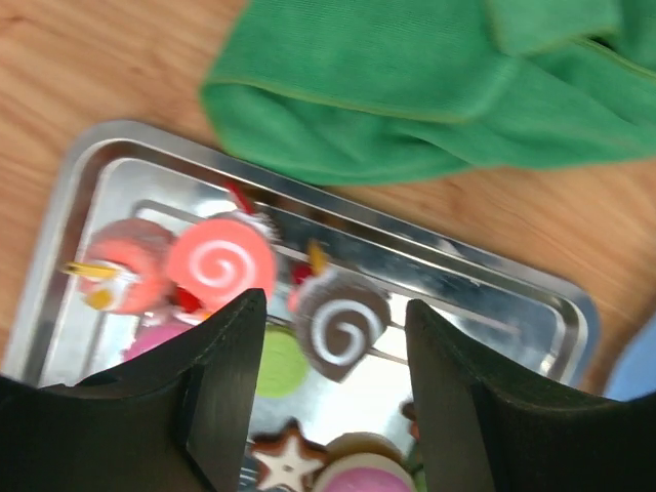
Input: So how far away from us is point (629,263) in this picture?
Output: 291 mm.
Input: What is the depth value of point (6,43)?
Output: 246 mm.
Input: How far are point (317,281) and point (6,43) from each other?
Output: 216 mm.
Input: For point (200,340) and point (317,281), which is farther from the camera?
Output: Point (317,281).
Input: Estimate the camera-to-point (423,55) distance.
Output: 234 mm.
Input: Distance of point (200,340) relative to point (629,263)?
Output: 300 mm.
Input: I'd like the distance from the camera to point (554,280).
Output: 284 mm.
